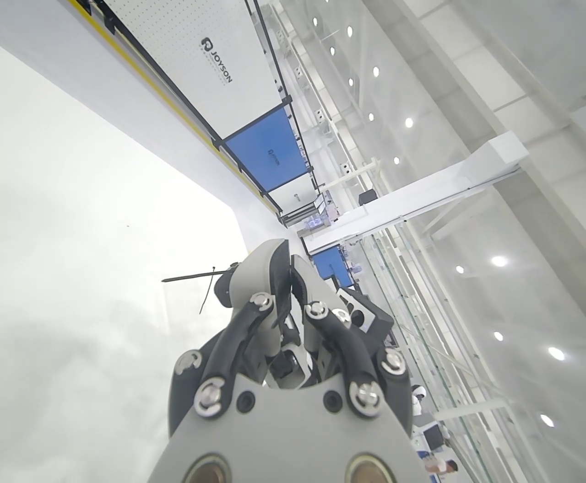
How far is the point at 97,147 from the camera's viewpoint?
13.37 inches

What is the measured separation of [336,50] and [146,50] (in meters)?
5.090

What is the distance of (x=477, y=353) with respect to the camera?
12.472 ft

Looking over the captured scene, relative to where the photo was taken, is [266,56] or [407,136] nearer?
[266,56]

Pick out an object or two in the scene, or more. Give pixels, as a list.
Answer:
- black zip tie [192,276]

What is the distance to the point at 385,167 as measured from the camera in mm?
4662

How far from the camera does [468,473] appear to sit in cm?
375.1

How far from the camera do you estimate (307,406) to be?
64mm

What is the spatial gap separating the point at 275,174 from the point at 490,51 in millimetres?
2851

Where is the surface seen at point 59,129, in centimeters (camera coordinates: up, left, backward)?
(18.2, 33.5, -29.0)

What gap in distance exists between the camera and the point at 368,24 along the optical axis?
11.510 feet

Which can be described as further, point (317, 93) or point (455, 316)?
point (317, 93)

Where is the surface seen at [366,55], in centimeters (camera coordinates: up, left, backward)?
(380.1, -149.0, -389.9)

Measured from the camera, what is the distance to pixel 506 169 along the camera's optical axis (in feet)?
7.443

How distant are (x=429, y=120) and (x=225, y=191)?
3.406 meters

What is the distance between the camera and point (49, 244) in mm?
234

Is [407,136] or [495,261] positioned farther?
[407,136]

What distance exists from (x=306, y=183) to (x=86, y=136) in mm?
2890
